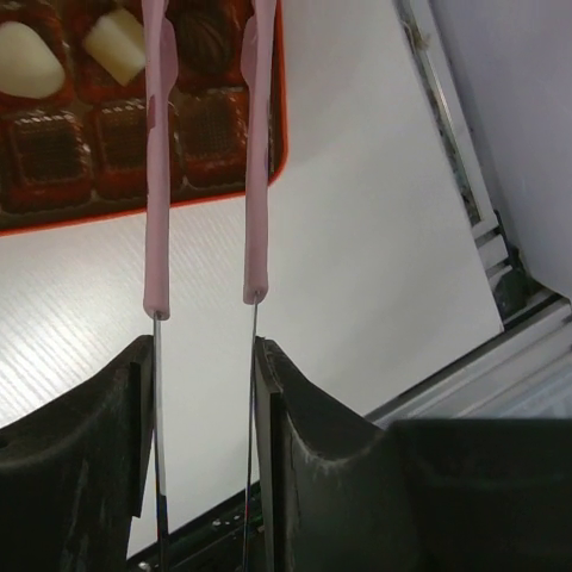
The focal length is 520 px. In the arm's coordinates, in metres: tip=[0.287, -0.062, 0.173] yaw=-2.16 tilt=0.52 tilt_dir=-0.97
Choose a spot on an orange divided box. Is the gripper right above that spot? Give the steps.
Orange divided box: pixel (10, 227)
Going straight down, the gripper lands at: (158, 208)
Offset right in the image ≈ -0.071 m
Offset up in the image ≈ 0.010 m (measured parallel to the ground, though from here the point appears below the landing spot)
Image right, in the arm's axes = (cos(yaw), sin(yaw)) = (cos(-2.16), sin(-2.16)) = (-0.556, -0.831)
Image up, in the arm's axes = (-sin(yaw), cos(yaw)) = (0.831, -0.556)
Move = offset right × image right + offset up × image up = -0.071 × (-0.556, -0.831) + 0.010 × (0.831, -0.556) = (0.048, 0.053) m
Target = tip + move = (0.287, -0.062) + (0.048, 0.053) = (0.335, -0.009) m
Length of the move = √(0.048² + 0.053²) = 0.072 m
Lined up (within 0.02 m)? 0.072 ≥ 0.02, so no
